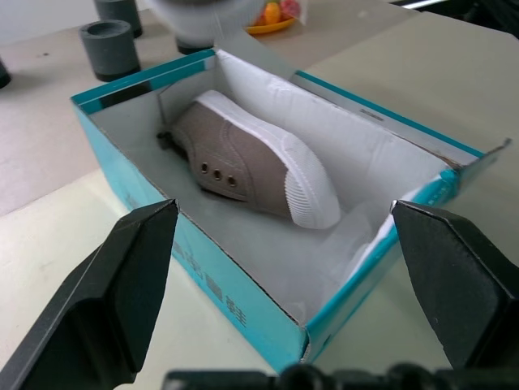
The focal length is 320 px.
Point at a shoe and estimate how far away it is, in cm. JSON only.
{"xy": [244, 158], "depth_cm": 19.7}
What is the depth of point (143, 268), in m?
0.073
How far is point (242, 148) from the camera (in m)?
0.200
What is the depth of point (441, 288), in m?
0.075
